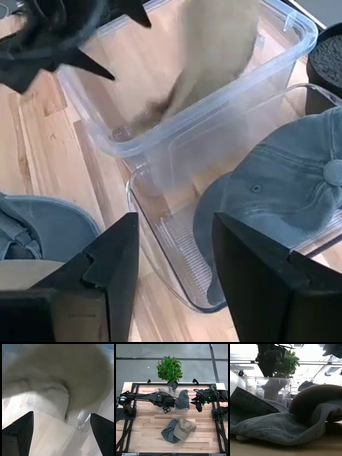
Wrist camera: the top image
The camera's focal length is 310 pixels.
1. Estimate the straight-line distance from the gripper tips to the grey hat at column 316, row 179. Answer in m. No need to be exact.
about 0.15 m
